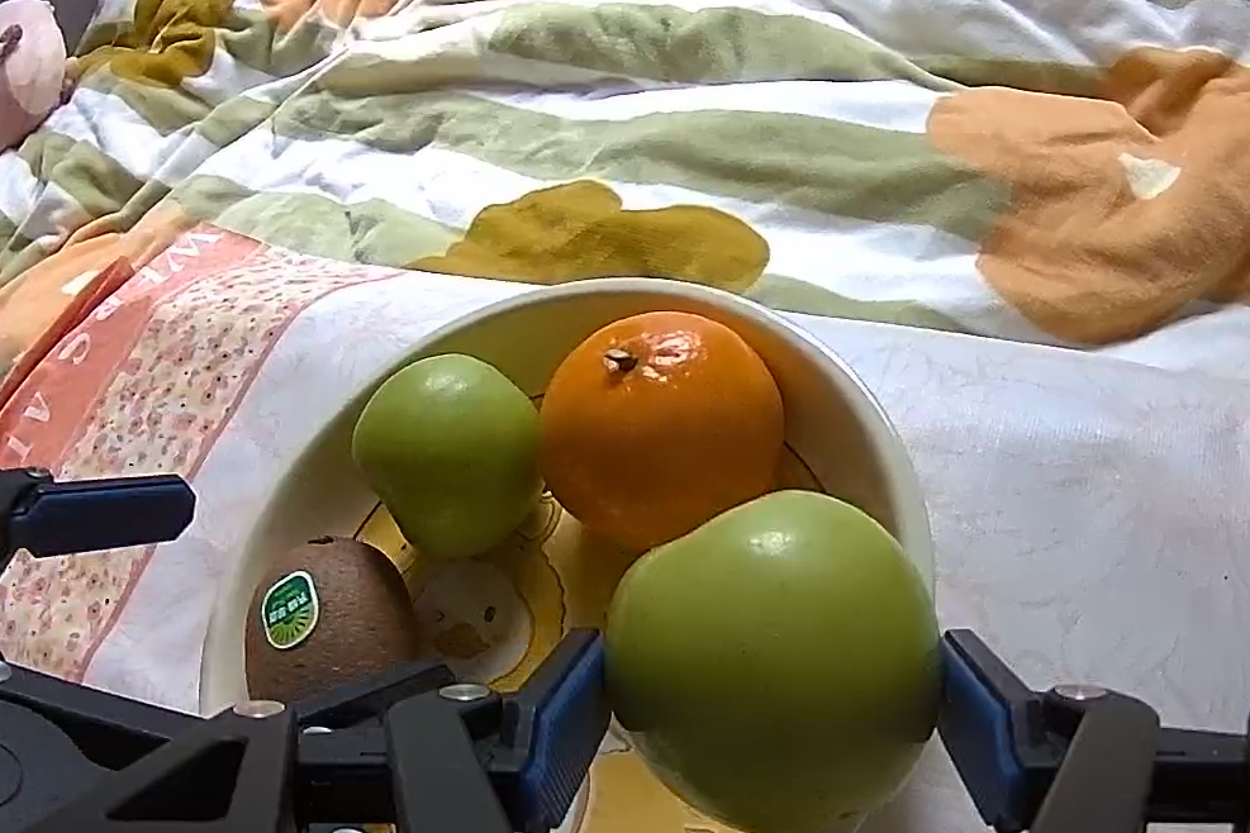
Is a leftward sweep from the image centre the one that risks meeting the kiwi at (332, 609)?
=> yes
To shift a digital zoom from framing the kiwi at (332, 609) to framing the green apple at (775, 643), which horizontal direction must the view pan in the image, left or right?
=> right
In a depth map coloured red for near and blue for far, would the kiwi at (332, 609) be redder than the green apple at (775, 643)?
=> no
